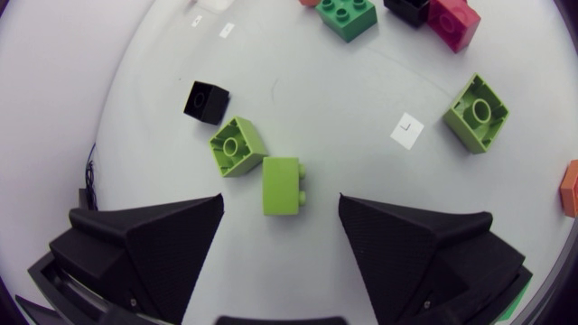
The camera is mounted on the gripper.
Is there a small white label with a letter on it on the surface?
Yes, there is.
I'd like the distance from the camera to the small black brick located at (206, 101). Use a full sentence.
Seen from the camera, the small black brick located at (206, 101) lies at a depth of 16.1 cm.
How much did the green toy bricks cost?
I can't tell the price of the bricks from a photo.
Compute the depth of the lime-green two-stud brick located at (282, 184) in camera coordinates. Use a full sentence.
Looking through the camera, the lime-green two-stud brick located at (282, 184) is about 10.7 cm away.
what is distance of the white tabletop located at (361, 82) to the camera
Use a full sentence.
In this image, the depth of the white tabletop located at (361, 82) is roughly 12.2 cm.
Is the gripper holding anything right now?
No, its jaws are open and empty.
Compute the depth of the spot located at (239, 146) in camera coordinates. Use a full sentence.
The distance from the camera to the spot located at (239, 146) comes out to 13.9 cm.
